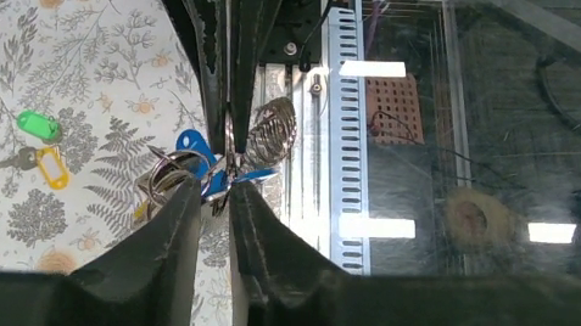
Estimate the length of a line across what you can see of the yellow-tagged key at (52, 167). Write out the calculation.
Physical span: about 5.0 cm
Endpoints: (42, 147), (63, 188)
Apparent span = sqrt((63 - 42)^2 + (188 - 147)^2) = 46 px
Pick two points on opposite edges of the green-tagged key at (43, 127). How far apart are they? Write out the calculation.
Physical span: about 5.2 cm
Endpoints: (19, 115), (59, 135)
Apparent span = sqrt((59 - 19)^2 + (135 - 115)^2) = 45 px
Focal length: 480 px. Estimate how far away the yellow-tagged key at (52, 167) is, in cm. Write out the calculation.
Distance from the camera = focal length * physical span / apparent span = 480 * 5.0 / 46 = 52.2 cm
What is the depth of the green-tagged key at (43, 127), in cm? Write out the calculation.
Distance from the camera = focal length * physical span / apparent span = 480 * 5.2 / 45 = 55.5 cm
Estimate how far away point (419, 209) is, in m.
0.49
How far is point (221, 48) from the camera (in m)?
0.14
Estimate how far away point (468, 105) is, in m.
0.52
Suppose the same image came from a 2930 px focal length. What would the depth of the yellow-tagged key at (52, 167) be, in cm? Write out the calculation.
Distance from the camera = focal length * physical span / apparent span = 2930 * 5.0 / 46 = 318.5 cm
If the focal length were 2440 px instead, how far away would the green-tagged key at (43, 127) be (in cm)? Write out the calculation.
Distance from the camera = focal length * physical span / apparent span = 2440 * 5.2 / 45 = 282.0 cm
